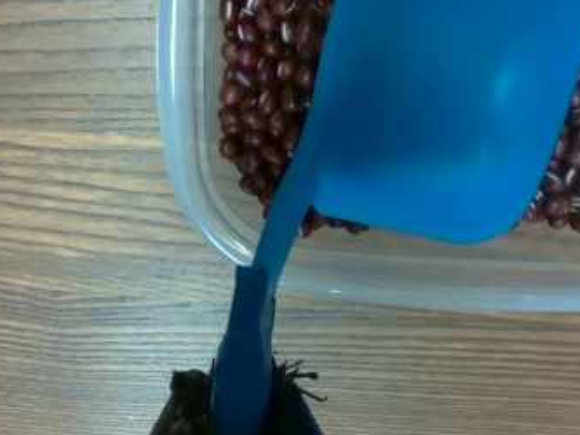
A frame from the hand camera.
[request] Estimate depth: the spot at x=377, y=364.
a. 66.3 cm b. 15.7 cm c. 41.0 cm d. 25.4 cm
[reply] d
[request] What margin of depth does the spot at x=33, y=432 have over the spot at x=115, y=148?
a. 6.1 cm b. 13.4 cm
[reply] a
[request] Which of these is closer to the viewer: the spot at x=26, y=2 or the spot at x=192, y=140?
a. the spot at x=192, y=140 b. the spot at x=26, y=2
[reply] a
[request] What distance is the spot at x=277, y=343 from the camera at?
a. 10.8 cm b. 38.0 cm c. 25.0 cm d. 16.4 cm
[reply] c
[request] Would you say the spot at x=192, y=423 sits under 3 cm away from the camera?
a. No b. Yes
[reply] a
